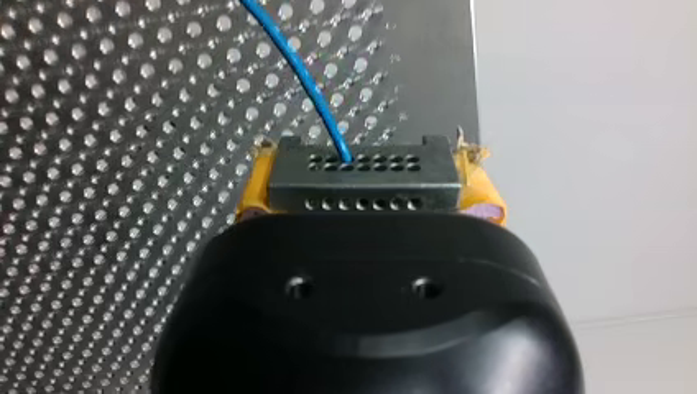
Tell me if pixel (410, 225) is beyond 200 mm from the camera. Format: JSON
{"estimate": false}
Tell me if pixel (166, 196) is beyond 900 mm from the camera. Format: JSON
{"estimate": false}
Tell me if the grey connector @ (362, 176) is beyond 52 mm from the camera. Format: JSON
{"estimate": true}
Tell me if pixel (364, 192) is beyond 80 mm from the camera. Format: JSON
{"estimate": true}
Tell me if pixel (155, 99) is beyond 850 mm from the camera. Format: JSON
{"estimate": false}
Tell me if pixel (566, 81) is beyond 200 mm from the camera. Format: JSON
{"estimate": true}
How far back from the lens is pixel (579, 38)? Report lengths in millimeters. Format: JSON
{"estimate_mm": 366}
